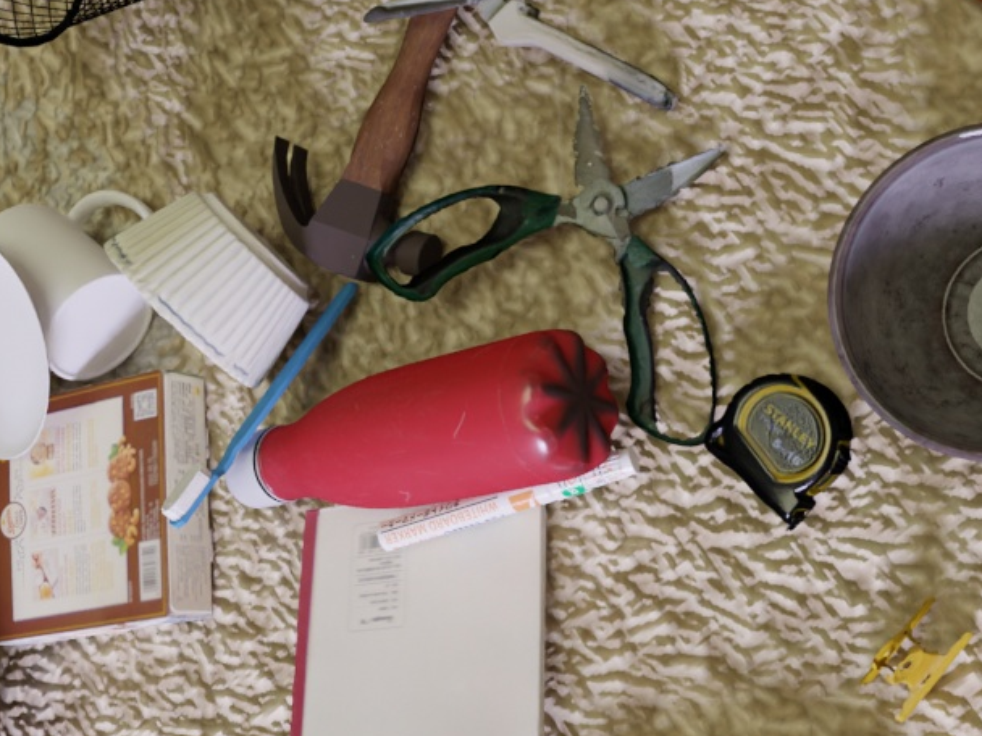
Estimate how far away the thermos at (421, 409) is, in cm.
76.6
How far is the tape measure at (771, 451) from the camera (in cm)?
69.8
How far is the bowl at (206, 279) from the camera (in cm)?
82.7
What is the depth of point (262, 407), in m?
0.802
